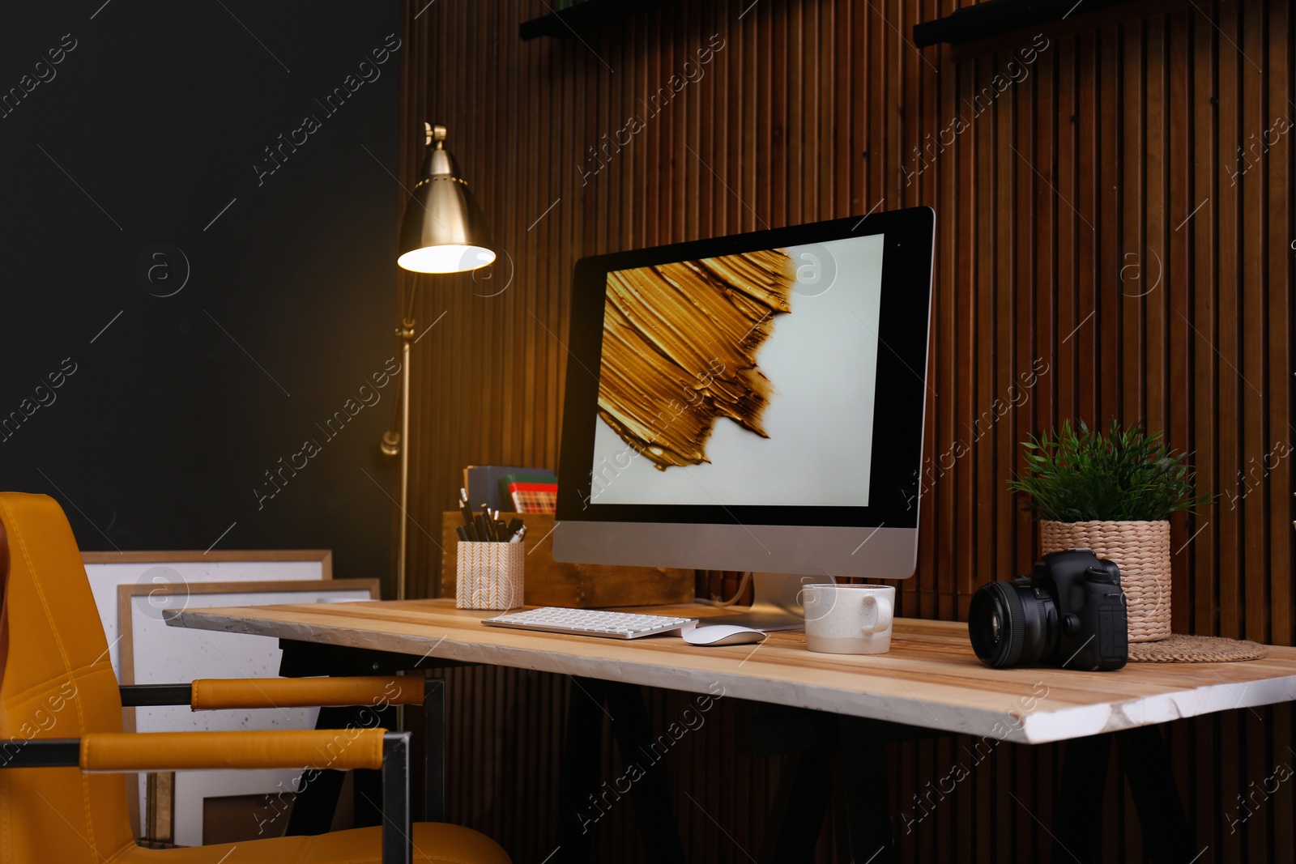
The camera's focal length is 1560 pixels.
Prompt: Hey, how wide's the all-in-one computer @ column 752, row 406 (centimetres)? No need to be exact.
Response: 66 cm

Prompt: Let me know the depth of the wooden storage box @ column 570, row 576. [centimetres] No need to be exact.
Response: 240 cm

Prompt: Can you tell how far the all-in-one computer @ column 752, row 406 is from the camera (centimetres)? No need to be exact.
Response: 216 cm

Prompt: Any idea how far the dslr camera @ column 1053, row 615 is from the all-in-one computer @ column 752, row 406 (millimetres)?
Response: 610 mm

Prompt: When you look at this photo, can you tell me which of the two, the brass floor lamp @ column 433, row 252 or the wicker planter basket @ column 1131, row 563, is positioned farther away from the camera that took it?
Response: the brass floor lamp

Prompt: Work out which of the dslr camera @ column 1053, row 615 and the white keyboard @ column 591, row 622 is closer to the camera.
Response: the dslr camera

